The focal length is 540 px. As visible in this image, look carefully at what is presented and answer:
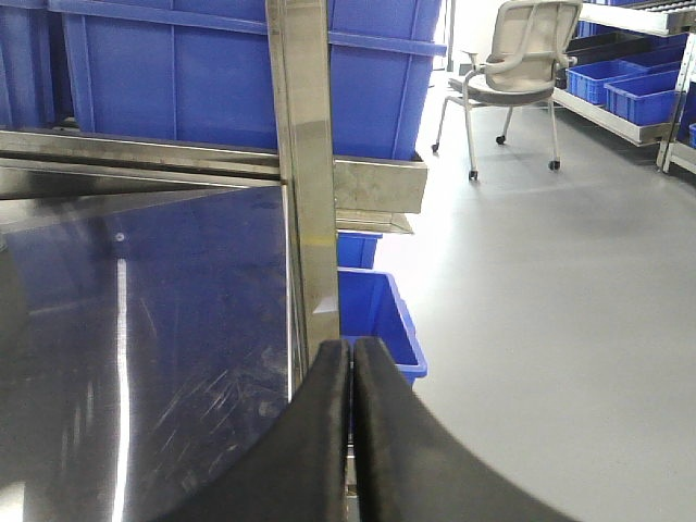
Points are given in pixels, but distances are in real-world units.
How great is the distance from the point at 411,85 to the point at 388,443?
2.268 ft

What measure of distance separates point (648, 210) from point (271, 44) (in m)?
2.404

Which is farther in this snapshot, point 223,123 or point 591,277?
point 591,277

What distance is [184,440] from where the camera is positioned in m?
0.299

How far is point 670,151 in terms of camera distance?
2.849 m

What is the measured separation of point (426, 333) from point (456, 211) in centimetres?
97.8

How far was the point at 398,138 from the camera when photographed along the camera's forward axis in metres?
0.749

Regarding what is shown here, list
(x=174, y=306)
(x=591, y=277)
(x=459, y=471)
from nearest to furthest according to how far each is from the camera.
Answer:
(x=459, y=471)
(x=174, y=306)
(x=591, y=277)

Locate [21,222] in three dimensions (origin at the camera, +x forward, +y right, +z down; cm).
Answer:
(56.3, -33.4, -2.4)

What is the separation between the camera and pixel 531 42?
264.7 centimetres

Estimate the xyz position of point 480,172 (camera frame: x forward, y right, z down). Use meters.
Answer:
(2.962, 0.744, -0.400)

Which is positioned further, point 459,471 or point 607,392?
point 607,392

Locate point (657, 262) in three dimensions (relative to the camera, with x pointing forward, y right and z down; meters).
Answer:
(2.050, 1.182, 0.066)

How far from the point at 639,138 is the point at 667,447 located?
2142mm

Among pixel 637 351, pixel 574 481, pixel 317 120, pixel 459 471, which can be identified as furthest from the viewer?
pixel 637 351

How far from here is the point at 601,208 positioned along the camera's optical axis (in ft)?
8.245

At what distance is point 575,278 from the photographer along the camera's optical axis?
196.2cm

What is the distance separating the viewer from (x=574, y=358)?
1567mm

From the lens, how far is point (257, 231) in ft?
1.773

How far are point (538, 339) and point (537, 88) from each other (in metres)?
1.647

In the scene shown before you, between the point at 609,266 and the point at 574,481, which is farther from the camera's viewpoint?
the point at 609,266

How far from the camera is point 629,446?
1.269 meters

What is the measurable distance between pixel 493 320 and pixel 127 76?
4.523 feet
